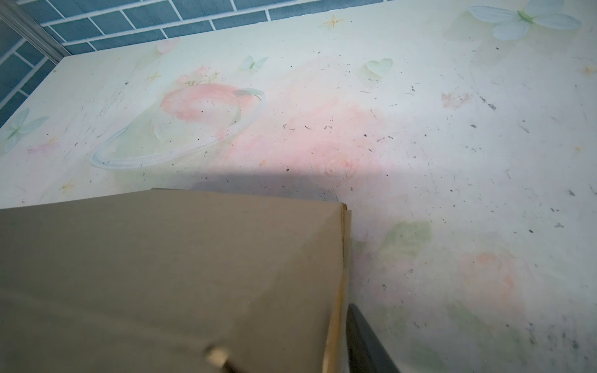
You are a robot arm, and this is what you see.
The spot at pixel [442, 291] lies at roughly 164 mm from the camera.
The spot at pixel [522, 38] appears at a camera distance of 259 mm.
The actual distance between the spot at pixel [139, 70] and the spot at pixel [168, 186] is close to 304 mm.
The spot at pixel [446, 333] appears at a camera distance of 153 mm.
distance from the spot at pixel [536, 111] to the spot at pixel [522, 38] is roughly 115 mm
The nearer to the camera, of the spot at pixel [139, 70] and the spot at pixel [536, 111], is the spot at pixel [536, 111].
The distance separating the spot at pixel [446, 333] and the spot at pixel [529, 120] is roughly 214 mm.
